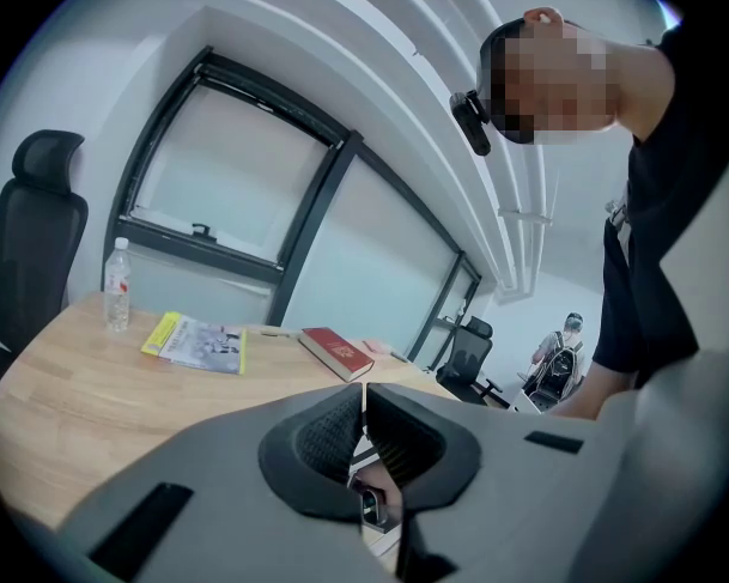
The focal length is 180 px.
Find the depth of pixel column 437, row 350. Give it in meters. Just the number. 2.803
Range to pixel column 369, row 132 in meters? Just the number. 0.806
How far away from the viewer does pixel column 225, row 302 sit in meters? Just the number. 0.833
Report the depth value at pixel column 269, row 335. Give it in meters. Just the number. 0.621
